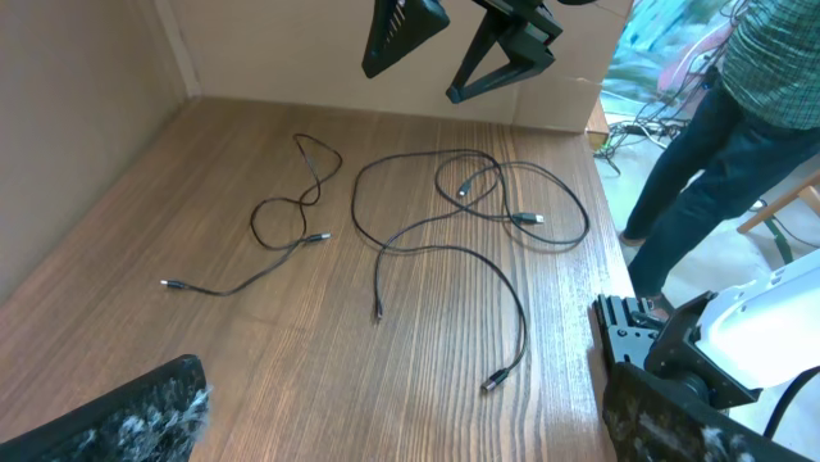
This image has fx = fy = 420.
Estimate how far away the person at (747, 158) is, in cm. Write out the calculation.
True size ≈ 29.2 cm
Opposite edges: (688, 124), (782, 179)
Size in the image = sqrt((782 - 688)^2 + (179 - 124)^2) = 109 px
Distance from the camera = focal length * true size / size in the image = 420 * 29.2 / 109 = 112.5 cm
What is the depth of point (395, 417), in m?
0.435
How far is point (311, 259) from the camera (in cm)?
57.1
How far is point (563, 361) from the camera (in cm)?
48.5
